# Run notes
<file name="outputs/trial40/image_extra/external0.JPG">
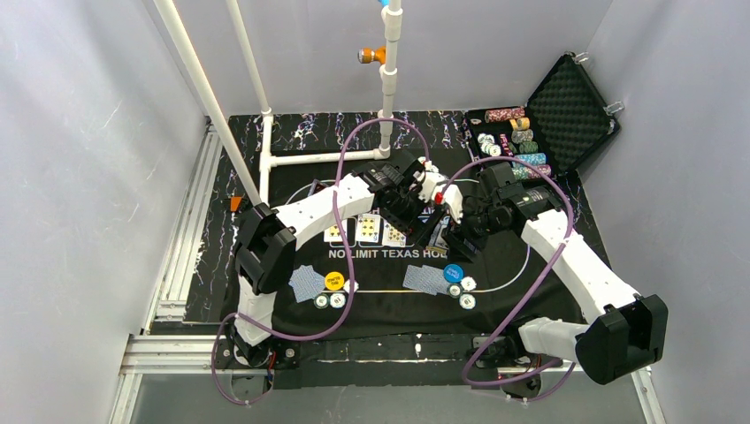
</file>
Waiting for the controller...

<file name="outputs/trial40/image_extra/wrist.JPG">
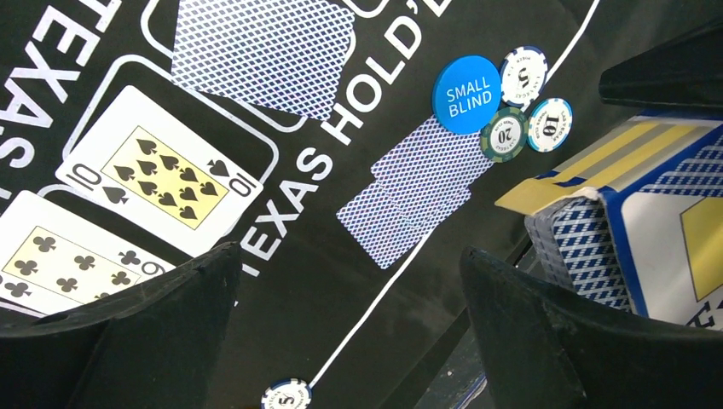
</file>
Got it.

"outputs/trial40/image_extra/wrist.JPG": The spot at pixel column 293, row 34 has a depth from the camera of eight inches.
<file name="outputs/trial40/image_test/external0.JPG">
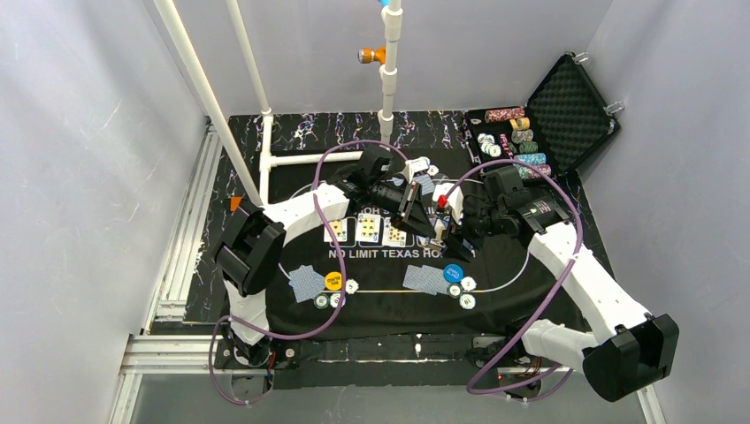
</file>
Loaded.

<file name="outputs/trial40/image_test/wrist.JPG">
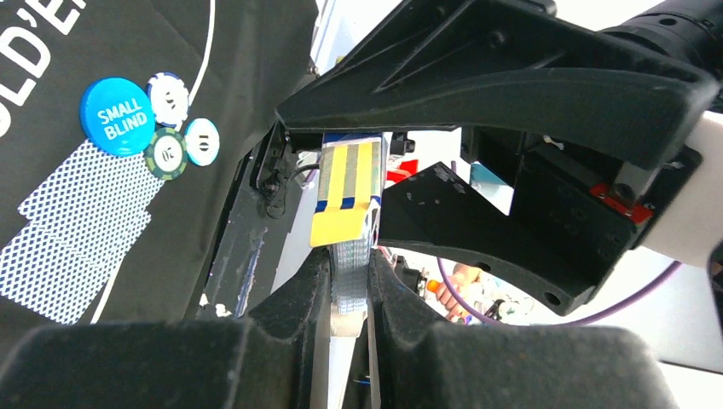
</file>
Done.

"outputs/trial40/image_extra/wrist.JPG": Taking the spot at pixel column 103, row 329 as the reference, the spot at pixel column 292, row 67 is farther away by five inches.
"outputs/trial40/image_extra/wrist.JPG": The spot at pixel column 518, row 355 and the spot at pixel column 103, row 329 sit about four inches from each other.
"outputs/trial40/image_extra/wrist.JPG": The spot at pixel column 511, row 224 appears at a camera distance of twelve inches.
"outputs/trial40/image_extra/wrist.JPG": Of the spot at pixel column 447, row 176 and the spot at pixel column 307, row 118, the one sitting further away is the spot at pixel column 447, row 176.
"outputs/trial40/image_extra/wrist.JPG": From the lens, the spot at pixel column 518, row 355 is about four inches away.
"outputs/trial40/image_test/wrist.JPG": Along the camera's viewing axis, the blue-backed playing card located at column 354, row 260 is five inches out.
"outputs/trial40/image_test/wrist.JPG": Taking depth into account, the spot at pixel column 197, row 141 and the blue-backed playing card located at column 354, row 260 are ten inches apart.
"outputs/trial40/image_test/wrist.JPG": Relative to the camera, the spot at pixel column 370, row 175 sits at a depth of five inches.
